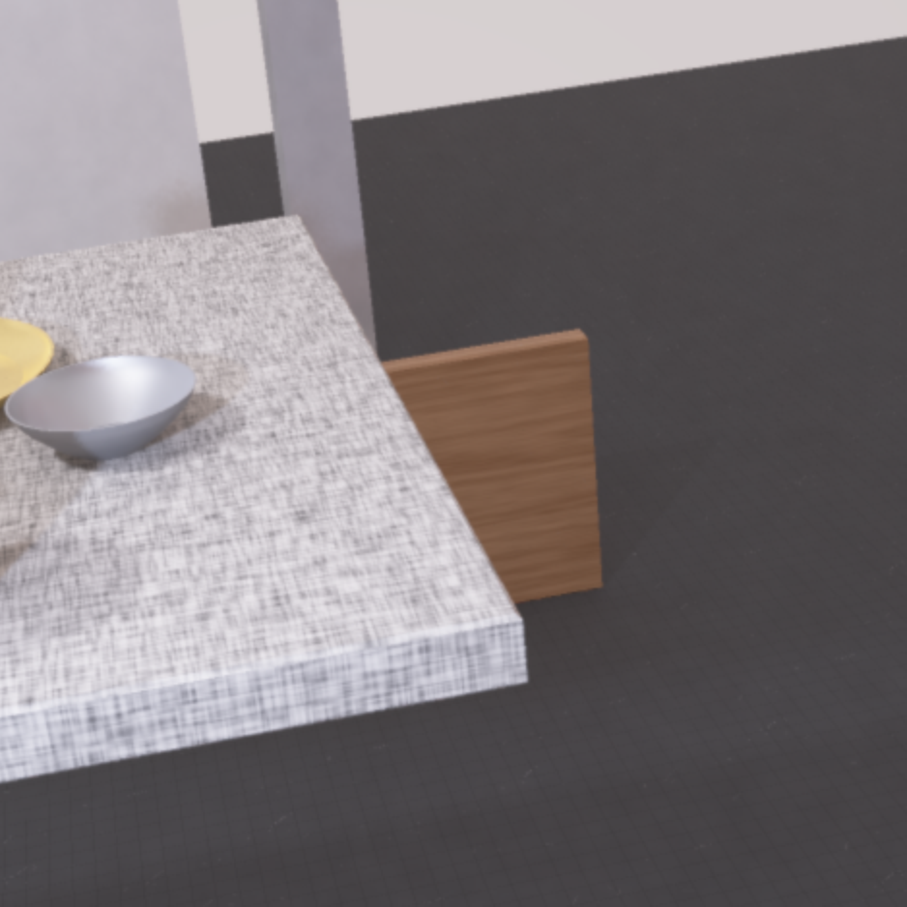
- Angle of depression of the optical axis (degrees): 25°
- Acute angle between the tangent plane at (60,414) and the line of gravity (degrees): 49°
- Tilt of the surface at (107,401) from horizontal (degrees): 40°
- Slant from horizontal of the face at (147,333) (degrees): 0°
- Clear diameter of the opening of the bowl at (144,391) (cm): 8.7 centimetres
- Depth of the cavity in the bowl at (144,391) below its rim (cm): 2.5 centimetres
